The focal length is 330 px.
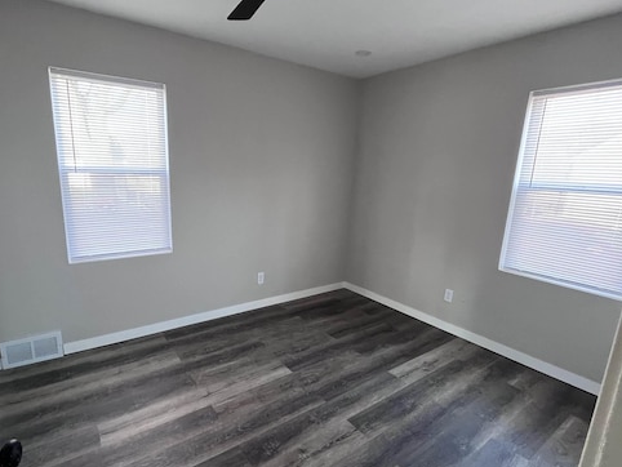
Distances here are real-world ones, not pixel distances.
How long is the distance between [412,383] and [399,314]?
130 cm

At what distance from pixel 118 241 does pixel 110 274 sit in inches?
11.0

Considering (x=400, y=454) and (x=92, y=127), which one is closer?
(x=400, y=454)

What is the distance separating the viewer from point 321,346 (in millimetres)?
2948

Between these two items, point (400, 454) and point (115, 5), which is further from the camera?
point (115, 5)

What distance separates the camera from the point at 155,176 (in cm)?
281

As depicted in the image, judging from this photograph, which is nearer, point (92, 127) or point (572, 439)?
point (572, 439)

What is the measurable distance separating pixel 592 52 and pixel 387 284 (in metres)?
2.59

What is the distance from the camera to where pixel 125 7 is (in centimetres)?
231

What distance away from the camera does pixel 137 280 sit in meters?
2.82

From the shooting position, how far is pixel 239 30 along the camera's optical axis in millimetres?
2705

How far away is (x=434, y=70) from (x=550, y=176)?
1.46 meters

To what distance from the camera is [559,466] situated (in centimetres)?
187

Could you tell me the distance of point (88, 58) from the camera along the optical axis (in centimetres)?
239

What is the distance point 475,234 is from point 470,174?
1.79ft

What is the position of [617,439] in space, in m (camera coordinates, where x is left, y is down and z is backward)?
(-0.34, 0.23, -0.38)

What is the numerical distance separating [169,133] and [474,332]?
330 centimetres

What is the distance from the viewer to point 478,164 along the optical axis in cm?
310

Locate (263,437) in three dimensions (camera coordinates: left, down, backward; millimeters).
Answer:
(284, 1202, -1865)

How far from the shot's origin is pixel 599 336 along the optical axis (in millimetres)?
2499

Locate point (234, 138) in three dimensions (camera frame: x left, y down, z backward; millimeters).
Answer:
(761, -906, -3198)

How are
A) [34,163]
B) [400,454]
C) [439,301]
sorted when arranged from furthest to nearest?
[439,301] → [34,163] → [400,454]

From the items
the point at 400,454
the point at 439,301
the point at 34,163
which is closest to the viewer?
the point at 400,454
